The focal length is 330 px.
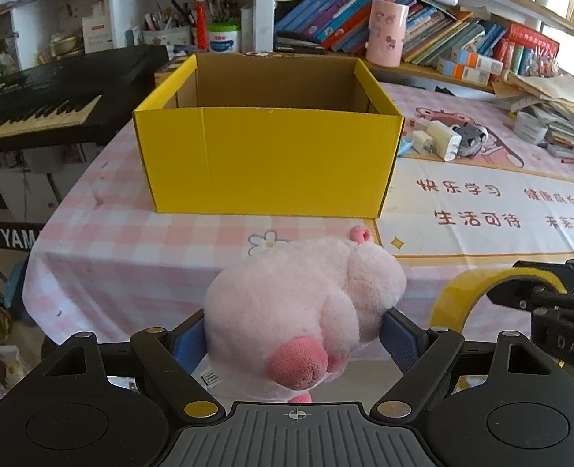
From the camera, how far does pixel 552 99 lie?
1.747 ft

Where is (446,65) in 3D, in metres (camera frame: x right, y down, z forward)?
(0.404, -0.430, 0.692)

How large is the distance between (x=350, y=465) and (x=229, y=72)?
468 millimetres

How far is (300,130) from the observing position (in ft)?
0.87

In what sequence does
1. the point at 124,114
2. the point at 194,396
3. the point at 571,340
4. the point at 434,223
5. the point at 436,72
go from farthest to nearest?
the point at 436,72
the point at 124,114
the point at 434,223
the point at 571,340
the point at 194,396

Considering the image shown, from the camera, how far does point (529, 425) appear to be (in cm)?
4.4

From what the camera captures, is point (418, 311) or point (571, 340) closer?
point (571, 340)

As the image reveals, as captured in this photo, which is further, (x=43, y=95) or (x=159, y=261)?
(x=43, y=95)

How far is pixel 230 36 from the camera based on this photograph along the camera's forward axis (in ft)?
2.33

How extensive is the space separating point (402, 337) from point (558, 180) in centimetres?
58.9

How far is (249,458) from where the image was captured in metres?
0.05

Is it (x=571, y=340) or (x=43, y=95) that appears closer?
(x=571, y=340)

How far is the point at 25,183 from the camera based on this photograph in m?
0.97

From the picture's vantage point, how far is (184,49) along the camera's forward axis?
2.503 ft

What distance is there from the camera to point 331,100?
17.59 inches

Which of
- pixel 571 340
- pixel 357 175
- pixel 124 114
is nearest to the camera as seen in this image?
pixel 571 340

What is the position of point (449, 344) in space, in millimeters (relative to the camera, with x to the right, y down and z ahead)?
(47, 33, 84)

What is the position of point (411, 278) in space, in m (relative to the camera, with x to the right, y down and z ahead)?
(0.113, 0.042, 0.285)

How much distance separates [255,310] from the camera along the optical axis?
0.370 feet

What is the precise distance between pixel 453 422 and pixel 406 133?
20.38 inches

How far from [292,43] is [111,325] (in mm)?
707

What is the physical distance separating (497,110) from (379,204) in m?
0.64

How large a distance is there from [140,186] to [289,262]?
0.30 metres
